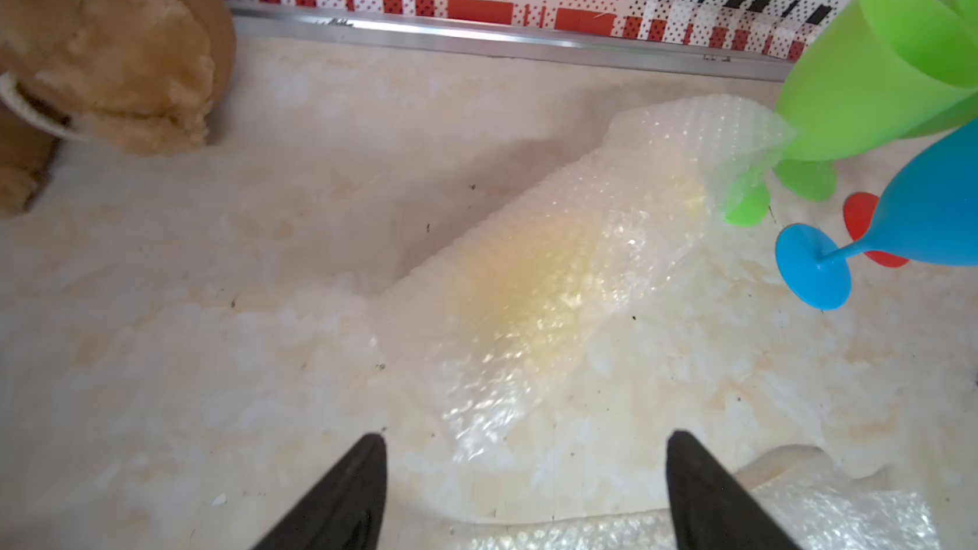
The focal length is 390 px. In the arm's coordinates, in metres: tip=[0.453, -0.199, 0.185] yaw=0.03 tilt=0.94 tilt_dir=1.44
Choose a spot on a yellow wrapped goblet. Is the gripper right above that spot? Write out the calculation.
Yellow wrapped goblet: pixel (550, 272)
Going straight down, the gripper lands at: (476, 445)
Offset right in the picture ~ 0.034 m
Offset up in the picture ~ 0.077 m
Picture right, in the arm's axes = (cos(yaw), sin(yaw)) = (cos(0.03), sin(0.03)) = (1.000, 0.030)
Picture up, in the arm's axes = (-sin(yaw), cos(yaw)) = (-0.030, 1.000)
Move = offset right * picture right + offset up * picture up = 0.034 * (1.000, 0.030) + 0.077 * (-0.030, 1.000) = (0.032, 0.078) m
Target = tip + move = (0.453, -0.199) + (0.032, 0.078) = (0.485, -0.121) m
Distance to move = sqrt(0.032**2 + 0.078**2) = 0.084 m
Lined up (within 0.02 m)? 0.084 >= 0.02, so no
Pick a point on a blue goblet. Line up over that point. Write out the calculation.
Blue goblet: pixel (976, 194)
Going straight down, the gripper lands at: (476, 445)
Offset right in the picture ~ 0.269 m
Offset up in the picture ~ 0.116 m
Picture right, in the arm's axes = (cos(yaw), sin(yaw)) = (cos(0.03), sin(0.03)) = (1.000, 0.030)
Picture up, in the arm's axes = (-sin(yaw), cos(yaw)) = (-0.030, 1.000)
Move = offset right * picture right + offset up * picture up = 0.269 * (1.000, 0.030) + 0.116 * (-0.030, 1.000) = (0.266, 0.124) m
Target = tip + move = (0.453, -0.199) + (0.266, 0.124) = (0.719, -0.075) m
Distance to move = sqrt(0.266**2 + 0.124**2) = 0.293 m
Lined up to begin with (within 0.02 m)? 0.293 >= 0.02, so no
